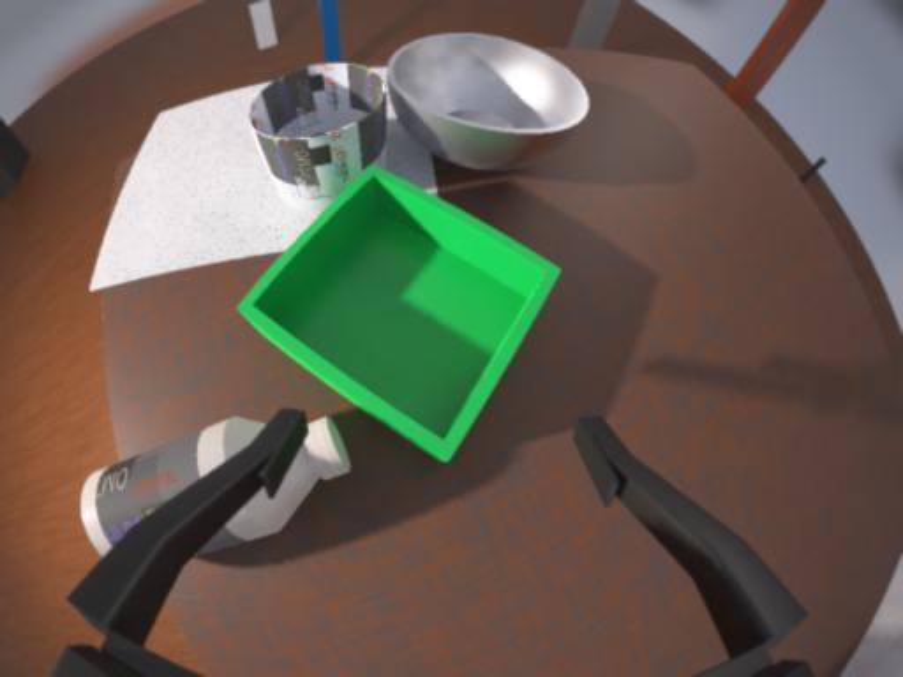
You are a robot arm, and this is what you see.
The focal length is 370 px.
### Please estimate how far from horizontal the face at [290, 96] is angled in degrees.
89

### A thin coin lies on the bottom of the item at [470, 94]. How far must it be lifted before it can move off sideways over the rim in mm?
68

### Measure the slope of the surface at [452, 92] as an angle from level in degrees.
45

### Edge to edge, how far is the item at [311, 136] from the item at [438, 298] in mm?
10

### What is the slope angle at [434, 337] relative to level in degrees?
0

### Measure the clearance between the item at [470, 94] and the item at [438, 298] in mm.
41

